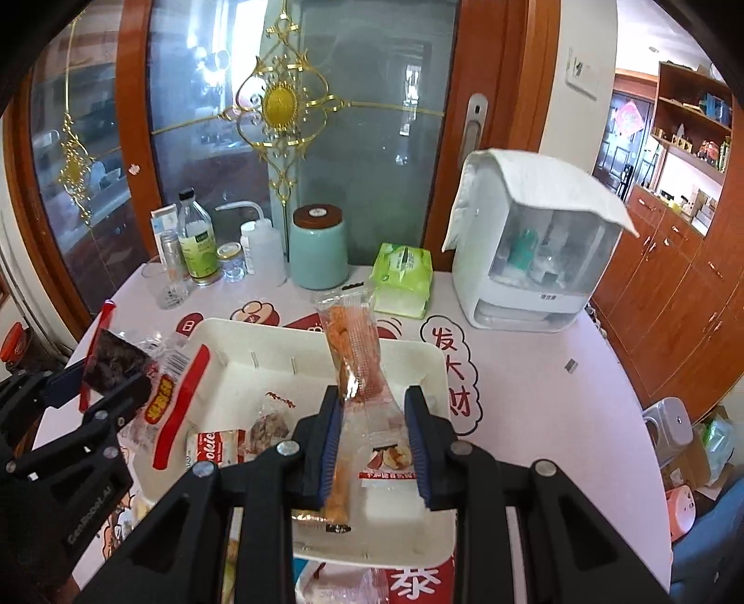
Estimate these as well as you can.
Looking at the green tissue pack and the green label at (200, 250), the one that is larger in real life is the green tissue pack.
Horizontally in the image, the green tissue pack is, relative to the green label, to the right.
With the green label as the reference, the brown lid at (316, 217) lies to the right in the picture.
